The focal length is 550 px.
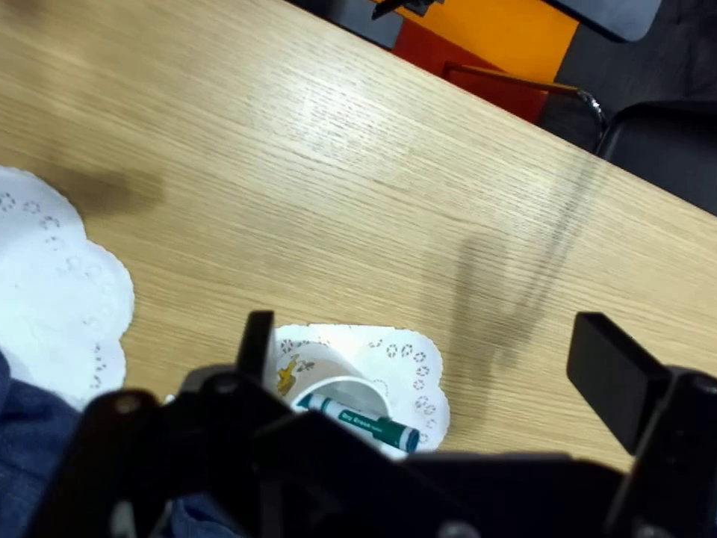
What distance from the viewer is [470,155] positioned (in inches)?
20.20

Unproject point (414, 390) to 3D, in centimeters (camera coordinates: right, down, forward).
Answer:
(5.6, 12.4, 56.5)

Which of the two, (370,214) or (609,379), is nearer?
(609,379)

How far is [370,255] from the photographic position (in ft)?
1.654

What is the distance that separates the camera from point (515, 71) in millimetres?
1358

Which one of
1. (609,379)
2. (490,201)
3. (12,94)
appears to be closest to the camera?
(609,379)

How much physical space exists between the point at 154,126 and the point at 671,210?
0.544m

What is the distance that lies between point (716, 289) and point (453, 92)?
44.0 cm

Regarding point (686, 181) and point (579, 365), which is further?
point (686, 181)

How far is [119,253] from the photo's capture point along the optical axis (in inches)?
16.76

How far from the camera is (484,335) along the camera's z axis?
582mm

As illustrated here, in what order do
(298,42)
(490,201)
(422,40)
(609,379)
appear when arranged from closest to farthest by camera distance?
(609,379)
(298,42)
(490,201)
(422,40)

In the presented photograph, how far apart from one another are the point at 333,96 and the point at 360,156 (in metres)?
0.055

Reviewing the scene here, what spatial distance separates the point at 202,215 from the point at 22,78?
157 millimetres

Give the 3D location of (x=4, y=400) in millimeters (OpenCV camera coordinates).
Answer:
(-272, 102, 403)

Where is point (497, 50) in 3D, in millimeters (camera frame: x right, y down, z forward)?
(323, -515, 1322)

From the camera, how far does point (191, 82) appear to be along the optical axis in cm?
40.9

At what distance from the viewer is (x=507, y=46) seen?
1330 millimetres

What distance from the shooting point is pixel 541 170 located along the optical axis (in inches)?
21.53

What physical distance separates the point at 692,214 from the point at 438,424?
14.51 inches

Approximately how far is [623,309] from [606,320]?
1.800 ft

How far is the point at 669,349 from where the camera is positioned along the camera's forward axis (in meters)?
0.694

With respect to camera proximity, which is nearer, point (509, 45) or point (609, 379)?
point (609, 379)
